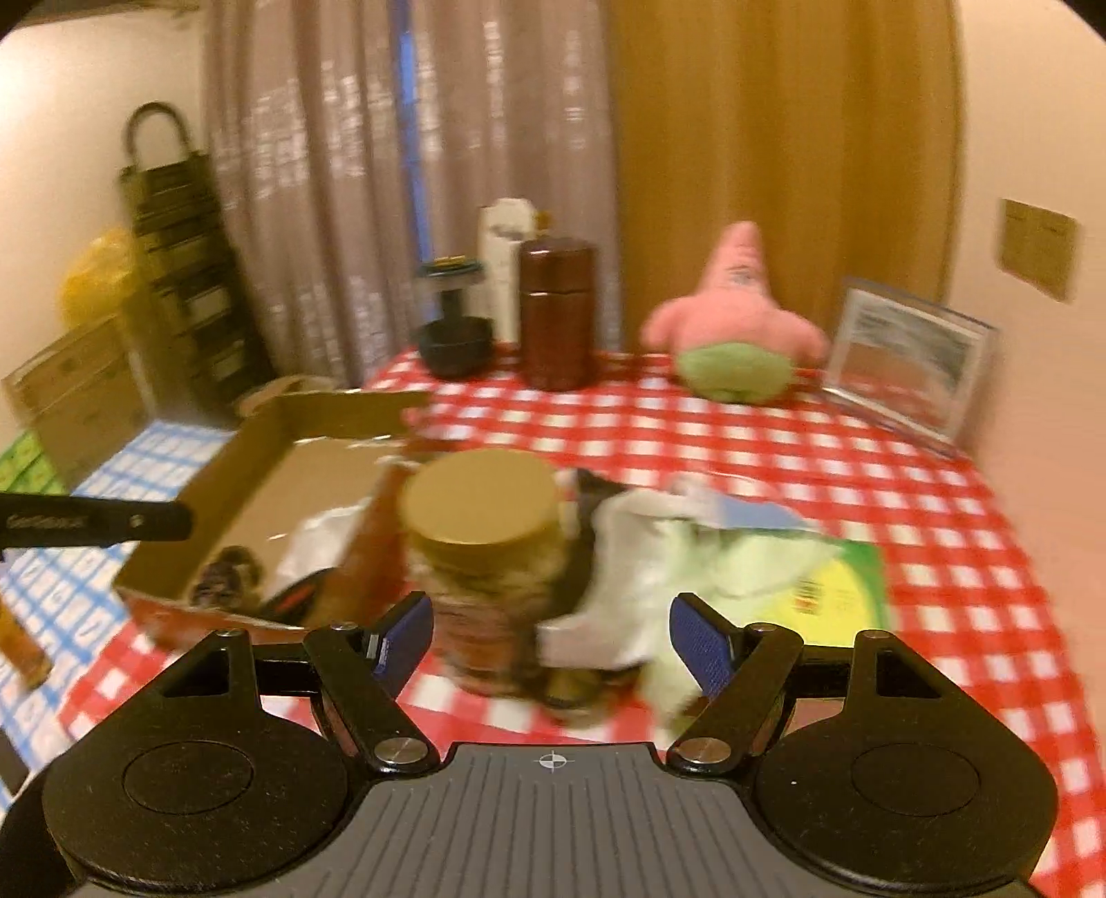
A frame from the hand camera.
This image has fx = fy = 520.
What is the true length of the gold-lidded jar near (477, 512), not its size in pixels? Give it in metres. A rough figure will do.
~0.16 m
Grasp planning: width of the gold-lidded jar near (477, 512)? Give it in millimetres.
~86 mm
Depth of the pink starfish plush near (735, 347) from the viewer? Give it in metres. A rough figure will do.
~0.58 m
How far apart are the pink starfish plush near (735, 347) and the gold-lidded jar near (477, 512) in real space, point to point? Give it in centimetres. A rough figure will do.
~44 cm
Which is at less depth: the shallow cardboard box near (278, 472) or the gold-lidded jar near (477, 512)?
The gold-lidded jar
